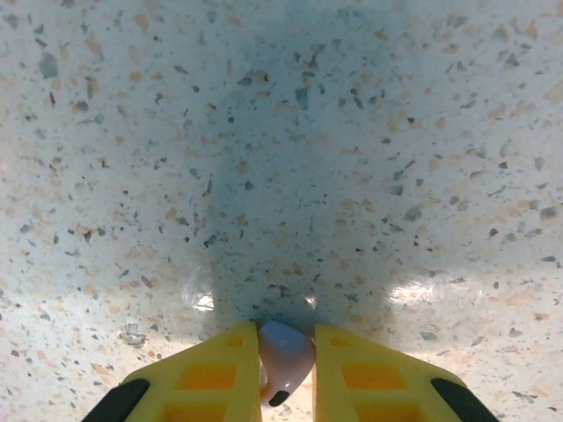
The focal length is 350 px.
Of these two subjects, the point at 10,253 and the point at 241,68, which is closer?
the point at 241,68

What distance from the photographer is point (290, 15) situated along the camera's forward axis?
6.5 cm

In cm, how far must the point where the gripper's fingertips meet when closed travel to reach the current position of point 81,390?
7.0

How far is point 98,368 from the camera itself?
0.340 feet

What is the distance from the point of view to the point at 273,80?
0.07 metres

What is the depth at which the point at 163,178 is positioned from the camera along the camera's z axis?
0.08 m

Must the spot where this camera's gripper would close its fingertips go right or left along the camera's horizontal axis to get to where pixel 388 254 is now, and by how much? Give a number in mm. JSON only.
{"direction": "right", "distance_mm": 24}

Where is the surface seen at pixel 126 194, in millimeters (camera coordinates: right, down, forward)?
(-37, -5, 82)

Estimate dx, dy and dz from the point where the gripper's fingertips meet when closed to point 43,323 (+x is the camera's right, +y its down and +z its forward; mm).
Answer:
(-71, -3, 6)

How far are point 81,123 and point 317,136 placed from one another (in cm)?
5.3

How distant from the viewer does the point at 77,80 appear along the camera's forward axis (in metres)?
0.07

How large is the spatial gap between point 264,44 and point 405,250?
0.180ft

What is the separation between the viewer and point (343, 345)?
0.08m

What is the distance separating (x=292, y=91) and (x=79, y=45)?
0.04 meters

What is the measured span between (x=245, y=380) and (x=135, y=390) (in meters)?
0.02

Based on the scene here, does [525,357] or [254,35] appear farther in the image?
[525,357]

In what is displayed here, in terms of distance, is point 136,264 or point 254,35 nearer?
point 254,35

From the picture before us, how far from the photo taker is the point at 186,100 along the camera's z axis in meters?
0.07

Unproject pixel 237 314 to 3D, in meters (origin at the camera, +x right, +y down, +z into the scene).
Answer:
(-0.012, 0.027, 0.092)

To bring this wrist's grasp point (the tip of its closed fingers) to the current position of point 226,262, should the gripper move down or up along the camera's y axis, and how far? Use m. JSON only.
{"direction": "up", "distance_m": 0.023}

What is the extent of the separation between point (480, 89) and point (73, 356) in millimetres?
128

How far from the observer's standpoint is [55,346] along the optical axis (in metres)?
0.10

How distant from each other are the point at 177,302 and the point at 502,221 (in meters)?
0.08

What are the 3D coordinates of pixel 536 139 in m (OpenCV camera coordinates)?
(0.052, -0.015, 0.070)

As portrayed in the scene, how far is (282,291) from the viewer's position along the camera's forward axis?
8.8 cm
